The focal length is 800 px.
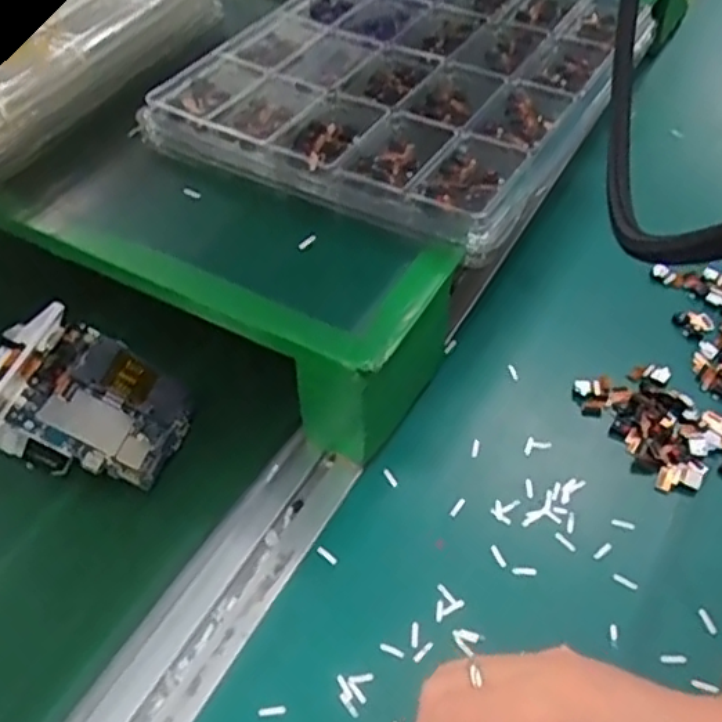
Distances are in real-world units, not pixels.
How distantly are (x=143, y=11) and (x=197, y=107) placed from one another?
0.120m

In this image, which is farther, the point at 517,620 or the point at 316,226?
the point at 316,226

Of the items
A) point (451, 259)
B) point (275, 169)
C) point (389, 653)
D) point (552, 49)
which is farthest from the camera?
point (552, 49)

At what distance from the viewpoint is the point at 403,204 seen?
40.6cm

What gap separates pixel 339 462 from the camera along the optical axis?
1.435ft

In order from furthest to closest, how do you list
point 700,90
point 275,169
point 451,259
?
point 700,90 > point 275,169 > point 451,259

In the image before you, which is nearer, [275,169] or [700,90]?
[275,169]

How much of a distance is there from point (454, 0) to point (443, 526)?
386 millimetres

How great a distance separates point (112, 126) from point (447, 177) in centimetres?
21.3

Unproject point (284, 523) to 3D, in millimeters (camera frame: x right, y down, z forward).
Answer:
(-40, 85, 417)

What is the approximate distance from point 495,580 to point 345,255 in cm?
17.7

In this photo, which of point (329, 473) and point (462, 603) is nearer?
point (462, 603)

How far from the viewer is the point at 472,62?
51.0cm

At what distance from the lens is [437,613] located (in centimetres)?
37.3

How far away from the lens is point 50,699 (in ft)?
1.233

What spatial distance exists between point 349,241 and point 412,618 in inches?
7.47

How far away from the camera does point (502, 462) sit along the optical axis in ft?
1.416

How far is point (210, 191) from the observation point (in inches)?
17.80

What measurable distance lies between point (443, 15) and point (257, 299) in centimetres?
29.5

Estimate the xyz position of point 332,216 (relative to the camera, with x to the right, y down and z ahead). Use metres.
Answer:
(-0.015, -0.078, 0.427)

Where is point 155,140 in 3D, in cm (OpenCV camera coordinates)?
(-12.3, -13.2, 47.4)

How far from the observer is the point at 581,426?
444 millimetres

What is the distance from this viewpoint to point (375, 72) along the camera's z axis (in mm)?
501
